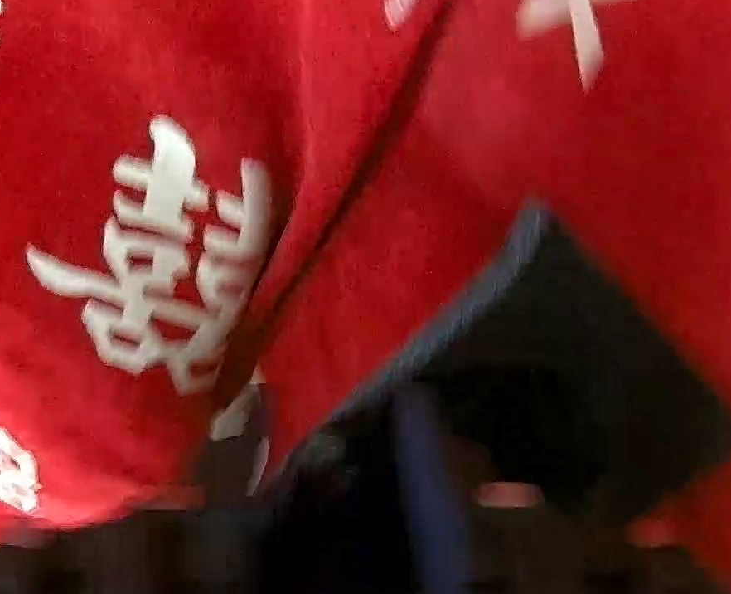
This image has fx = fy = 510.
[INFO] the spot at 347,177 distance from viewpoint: 28 cm.
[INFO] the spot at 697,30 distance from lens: 13 cm.
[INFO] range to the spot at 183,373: 35 cm.
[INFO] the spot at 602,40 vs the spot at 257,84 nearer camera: The spot at 602,40.
